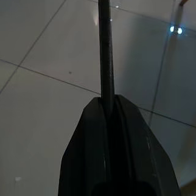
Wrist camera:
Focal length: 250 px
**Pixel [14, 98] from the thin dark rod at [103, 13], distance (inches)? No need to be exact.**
30 inches.

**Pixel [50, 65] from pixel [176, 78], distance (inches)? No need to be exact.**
19 inches.

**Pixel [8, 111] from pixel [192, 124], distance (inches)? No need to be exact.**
24 inches.

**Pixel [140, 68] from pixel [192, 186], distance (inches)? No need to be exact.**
19 inches.

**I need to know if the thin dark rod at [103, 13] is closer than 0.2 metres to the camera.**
Yep.

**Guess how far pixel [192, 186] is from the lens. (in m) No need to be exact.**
0.59 metres.

